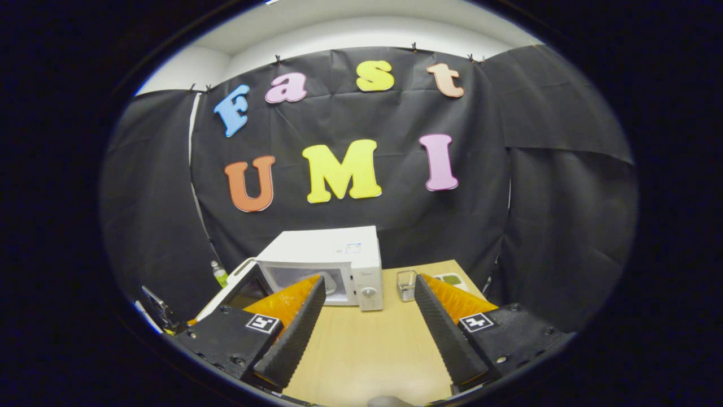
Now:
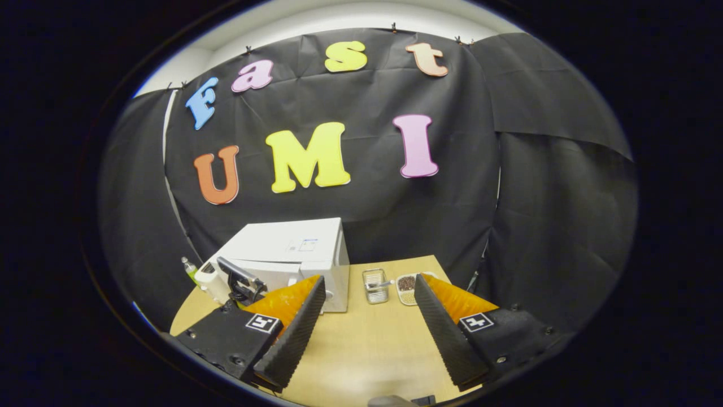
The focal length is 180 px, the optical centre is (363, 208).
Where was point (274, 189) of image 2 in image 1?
[310, 199]
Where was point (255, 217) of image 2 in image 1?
[289, 225]
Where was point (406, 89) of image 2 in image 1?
[429, 110]
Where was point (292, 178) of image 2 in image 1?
[328, 189]
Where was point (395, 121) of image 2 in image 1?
[421, 140]
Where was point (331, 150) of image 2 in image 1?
[365, 165]
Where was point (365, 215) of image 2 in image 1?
[394, 224]
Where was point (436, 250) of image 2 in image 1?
[456, 255]
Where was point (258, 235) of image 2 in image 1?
[297, 241]
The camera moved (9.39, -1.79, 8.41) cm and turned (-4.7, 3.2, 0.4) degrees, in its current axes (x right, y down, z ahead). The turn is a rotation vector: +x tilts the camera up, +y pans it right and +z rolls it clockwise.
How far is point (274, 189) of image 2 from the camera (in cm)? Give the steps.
In image 1: (310, 199)
Lens distortion: too large to triangulate
Estimated depth ≈ 74.6 cm
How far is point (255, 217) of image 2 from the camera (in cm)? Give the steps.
In image 1: (289, 225)
Lens distortion: too large to triangulate
Estimated depth ≈ 76.7 cm
